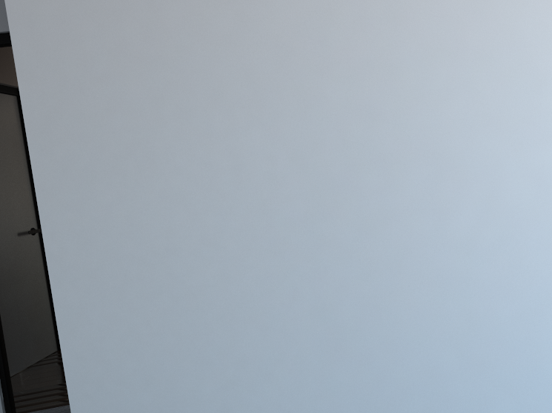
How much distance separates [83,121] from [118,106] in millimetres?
128

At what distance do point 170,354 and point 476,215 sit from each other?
44.7 inches

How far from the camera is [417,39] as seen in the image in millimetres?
2110

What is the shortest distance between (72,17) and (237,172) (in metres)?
0.75

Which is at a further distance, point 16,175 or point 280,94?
point 16,175

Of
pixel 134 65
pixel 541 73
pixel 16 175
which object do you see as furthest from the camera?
pixel 16 175

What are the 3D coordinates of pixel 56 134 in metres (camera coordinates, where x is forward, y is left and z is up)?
(2.30, 0.72, 0.24)

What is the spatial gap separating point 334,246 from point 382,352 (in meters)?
0.39

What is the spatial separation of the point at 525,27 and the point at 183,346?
157 centimetres

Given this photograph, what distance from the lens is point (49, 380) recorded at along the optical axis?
4.58 metres

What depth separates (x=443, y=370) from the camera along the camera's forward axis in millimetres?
2161

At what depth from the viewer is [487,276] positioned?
2121 millimetres

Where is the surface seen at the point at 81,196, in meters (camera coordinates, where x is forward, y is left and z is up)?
(2.30, 0.64, 0.04)

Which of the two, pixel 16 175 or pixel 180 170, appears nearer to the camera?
pixel 180 170

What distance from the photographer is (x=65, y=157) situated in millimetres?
2302

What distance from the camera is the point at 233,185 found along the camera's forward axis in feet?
7.30

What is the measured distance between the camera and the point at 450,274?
214 centimetres

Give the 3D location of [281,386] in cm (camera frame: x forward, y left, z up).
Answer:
(224, -2, -61)

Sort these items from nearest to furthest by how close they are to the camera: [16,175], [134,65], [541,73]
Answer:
[541,73], [134,65], [16,175]

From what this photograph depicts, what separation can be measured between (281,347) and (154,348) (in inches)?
16.9

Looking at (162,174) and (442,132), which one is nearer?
(442,132)

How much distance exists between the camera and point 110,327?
2314 millimetres

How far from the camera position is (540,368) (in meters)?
2.11
